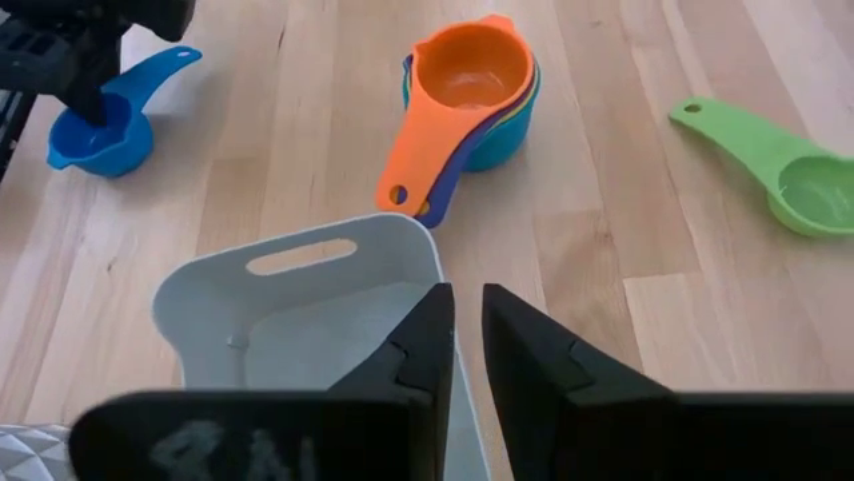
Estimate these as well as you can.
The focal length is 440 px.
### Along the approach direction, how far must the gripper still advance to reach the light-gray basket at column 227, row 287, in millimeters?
115 millimeters in the pointing direction.

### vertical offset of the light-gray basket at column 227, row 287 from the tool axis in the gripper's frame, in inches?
Shift 2.0 inches down.

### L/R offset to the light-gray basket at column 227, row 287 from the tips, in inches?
Just about 4.7 inches left.

